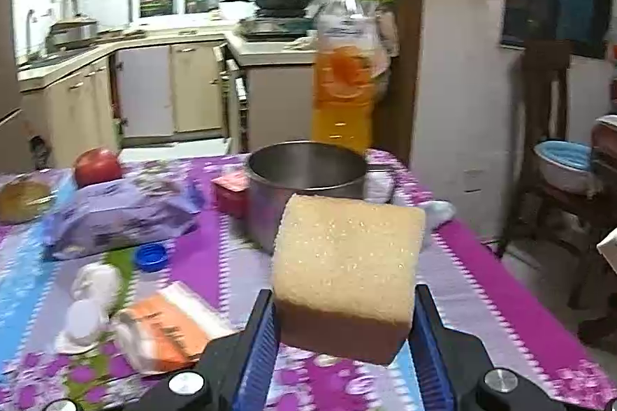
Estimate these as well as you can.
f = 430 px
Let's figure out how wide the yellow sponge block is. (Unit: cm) 3.8 centimetres
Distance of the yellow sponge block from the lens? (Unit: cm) 11.5 centimetres
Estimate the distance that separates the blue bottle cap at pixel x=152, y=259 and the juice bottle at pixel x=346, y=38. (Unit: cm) 36.4 centimetres
